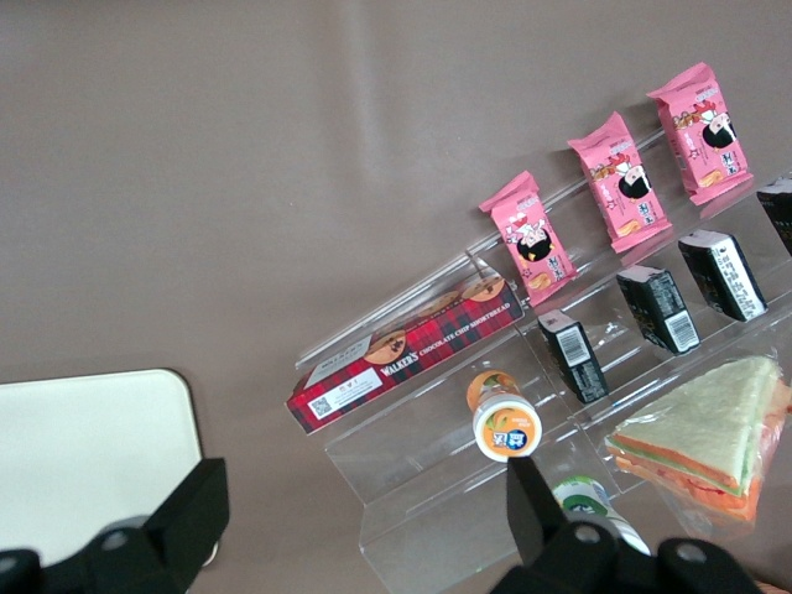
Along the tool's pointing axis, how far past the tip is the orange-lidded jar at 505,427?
23.2 cm
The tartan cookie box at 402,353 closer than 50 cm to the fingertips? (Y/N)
Y
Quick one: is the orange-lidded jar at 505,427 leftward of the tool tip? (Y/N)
N
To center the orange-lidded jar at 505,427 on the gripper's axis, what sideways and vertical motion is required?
9.5 cm to the right, then 8.5 cm down
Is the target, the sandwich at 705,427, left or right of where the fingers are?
Right
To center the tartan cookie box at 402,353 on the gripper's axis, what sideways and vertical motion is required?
0.9 cm to the right, then 3.7 cm down
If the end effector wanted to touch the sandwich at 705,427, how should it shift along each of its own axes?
23.1 cm to the right, then 6.5 cm down, then 18.4 cm forward
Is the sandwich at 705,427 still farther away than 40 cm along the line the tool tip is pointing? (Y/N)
N
